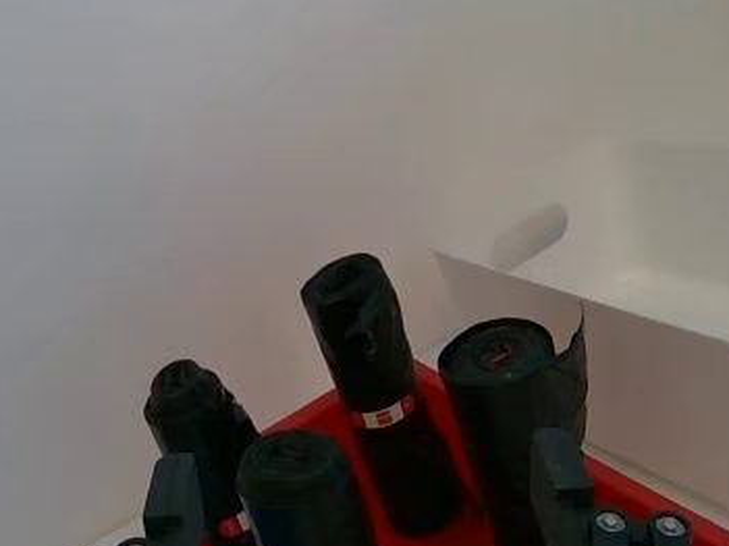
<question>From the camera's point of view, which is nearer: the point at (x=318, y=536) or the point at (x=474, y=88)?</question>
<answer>point at (x=318, y=536)</answer>
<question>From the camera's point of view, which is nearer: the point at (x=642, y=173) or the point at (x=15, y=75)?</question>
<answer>point at (x=15, y=75)</answer>
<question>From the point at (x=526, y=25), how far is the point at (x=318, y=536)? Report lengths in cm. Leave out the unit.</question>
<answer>45.5</answer>
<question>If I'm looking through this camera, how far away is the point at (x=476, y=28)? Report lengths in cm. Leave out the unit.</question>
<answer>59.5</answer>
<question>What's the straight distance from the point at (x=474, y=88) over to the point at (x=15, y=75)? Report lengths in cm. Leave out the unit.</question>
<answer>32.4</answer>
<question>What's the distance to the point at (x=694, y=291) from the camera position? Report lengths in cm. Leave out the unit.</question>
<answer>60.0</answer>
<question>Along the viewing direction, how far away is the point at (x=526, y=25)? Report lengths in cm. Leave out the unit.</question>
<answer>61.7</answer>
